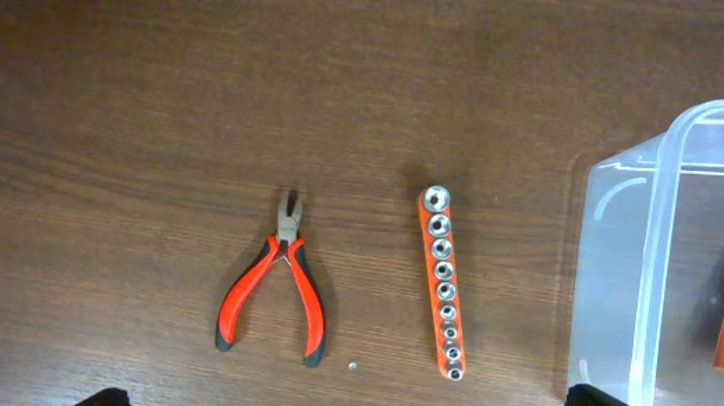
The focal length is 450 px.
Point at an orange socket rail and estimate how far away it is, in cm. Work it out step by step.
Pixel: (435, 200)
Edges: (431, 187), (452, 380)
Size in pixels = √((452 − 431)² + (380 − 187)²) = 194 px
Physical size ≈ 12.1 cm
Distance = focal length × physical size / size in pixels = 450 × 12.1 / 194 = 28.1 cm
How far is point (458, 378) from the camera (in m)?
0.28
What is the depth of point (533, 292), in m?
0.29
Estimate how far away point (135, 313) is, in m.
0.30
